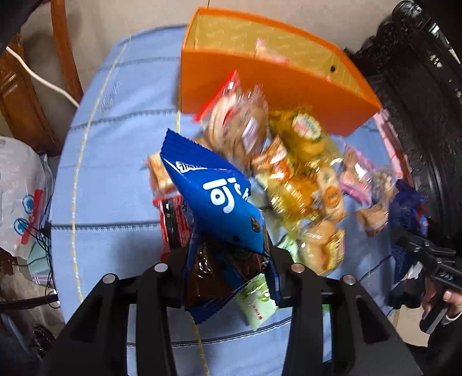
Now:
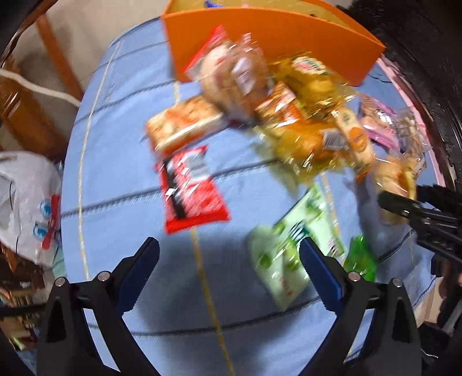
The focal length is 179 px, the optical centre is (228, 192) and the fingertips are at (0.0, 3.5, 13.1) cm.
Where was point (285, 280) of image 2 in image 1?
[257, 308]
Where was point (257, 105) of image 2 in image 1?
[254, 159]
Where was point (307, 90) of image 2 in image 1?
[299, 149]
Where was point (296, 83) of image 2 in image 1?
[291, 140]
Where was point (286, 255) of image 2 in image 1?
[260, 289]
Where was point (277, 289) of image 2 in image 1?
[251, 314]
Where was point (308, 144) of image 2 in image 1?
[302, 203]
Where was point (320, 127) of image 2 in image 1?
[304, 185]
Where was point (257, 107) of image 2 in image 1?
[253, 161]
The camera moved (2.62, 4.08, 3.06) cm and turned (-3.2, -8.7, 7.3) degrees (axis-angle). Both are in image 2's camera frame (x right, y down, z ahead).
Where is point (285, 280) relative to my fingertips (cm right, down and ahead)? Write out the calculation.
Same point in image 1: (257, 308)
Lens distortion: too large to triangulate
Depth ≈ 16.4 cm
Right of the camera ≈ 5.9 cm
Down from the camera ≈ 9.2 cm
From the fingertips = (right, down, depth) - fingertips = (5.9, 9.2, 16.4) - (0.0, 3.5, 13.1) = (5.9, 5.7, 3.3) cm
Between the fingers? no
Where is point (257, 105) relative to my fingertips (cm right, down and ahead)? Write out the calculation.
Same point in image 1: (254, 159)
Lens distortion: too large to triangulate
Depth ≈ 18.9 cm
Right of the camera ≈ 3.4 cm
Down from the camera ≈ -10.1 cm
From the fingertips = (right, down, depth) - fingertips = (3.4, -10.1, 18.9) - (0.0, 3.5, 13.1) = (3.4, -13.6, 5.8) cm
Between the fingers? no
